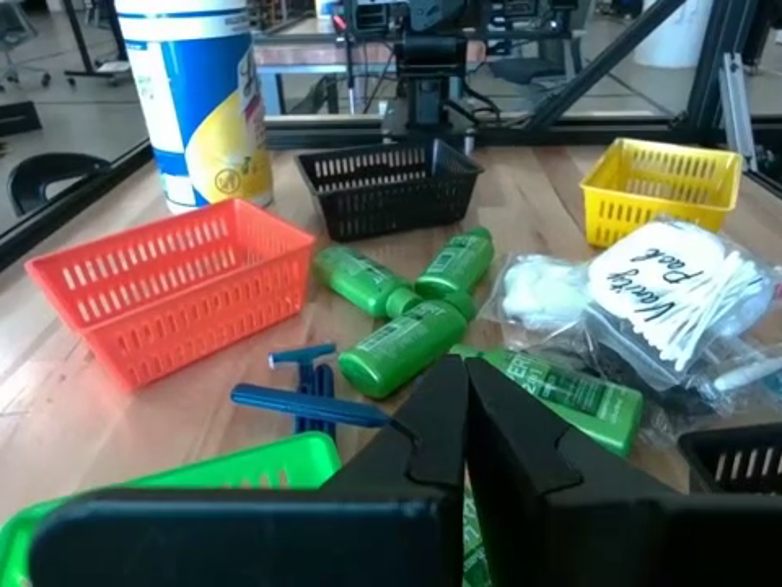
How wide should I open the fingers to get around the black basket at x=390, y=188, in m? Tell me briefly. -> The black basket at x=390, y=188 measures 0.143 meters across.
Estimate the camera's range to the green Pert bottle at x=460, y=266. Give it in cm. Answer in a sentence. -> From the lens, the green Pert bottle at x=460, y=266 is about 38.4 centimeters away.
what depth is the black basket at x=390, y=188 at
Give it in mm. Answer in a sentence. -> Looking through the camera, the black basket at x=390, y=188 is about 458 millimeters away.
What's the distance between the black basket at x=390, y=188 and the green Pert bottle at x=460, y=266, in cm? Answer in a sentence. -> The Euclidean distance from the black basket at x=390, y=188 to the green Pert bottle at x=460, y=266 measures 11.7 centimeters.
